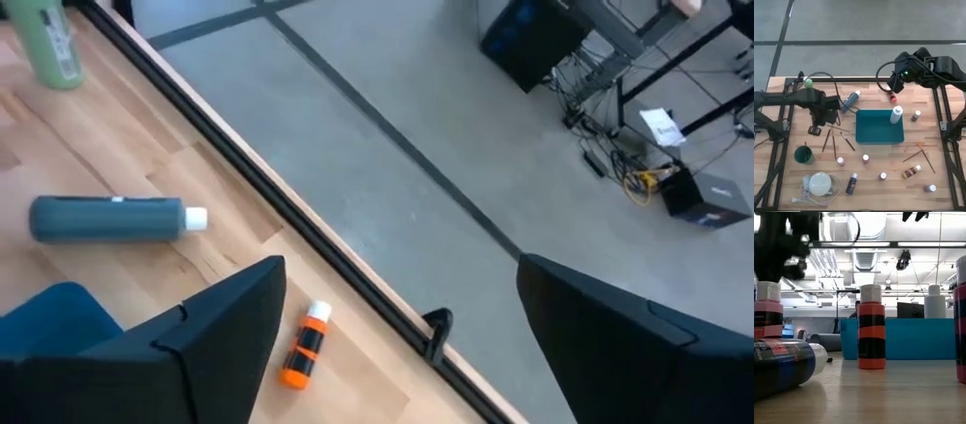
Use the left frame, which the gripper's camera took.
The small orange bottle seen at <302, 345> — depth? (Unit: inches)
17.2 inches.

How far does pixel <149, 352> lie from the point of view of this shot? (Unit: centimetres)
5.6 centimetres.

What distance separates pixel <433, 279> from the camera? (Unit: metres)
1.619 metres.

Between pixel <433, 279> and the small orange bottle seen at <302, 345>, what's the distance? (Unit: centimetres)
123.6 centimetres.

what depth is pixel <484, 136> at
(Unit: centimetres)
220.1 centimetres.

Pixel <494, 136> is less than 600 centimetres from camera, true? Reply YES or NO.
YES.

